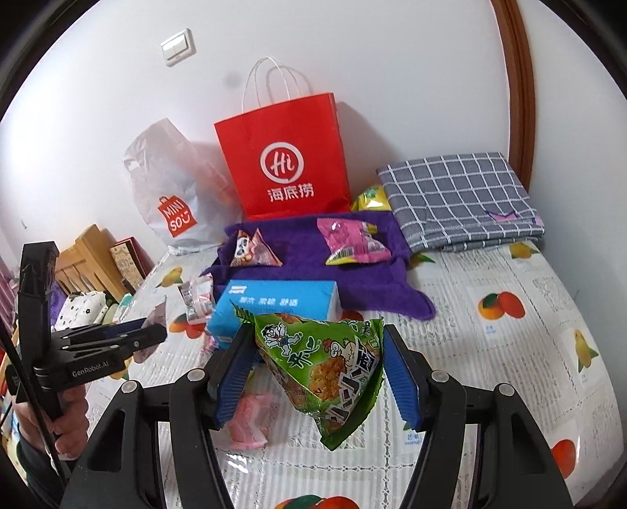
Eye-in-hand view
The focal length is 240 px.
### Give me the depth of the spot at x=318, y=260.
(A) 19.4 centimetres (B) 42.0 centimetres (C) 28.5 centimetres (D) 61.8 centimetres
B

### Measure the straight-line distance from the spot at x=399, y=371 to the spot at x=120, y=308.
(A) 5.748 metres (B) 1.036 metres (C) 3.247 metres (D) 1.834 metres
B

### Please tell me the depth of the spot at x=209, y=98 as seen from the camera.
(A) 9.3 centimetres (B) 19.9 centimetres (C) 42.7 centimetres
C

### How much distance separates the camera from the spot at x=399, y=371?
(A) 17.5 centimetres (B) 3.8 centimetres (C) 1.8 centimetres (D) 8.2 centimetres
D

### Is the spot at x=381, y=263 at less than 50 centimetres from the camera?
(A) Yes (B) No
A

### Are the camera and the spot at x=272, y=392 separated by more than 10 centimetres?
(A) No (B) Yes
B

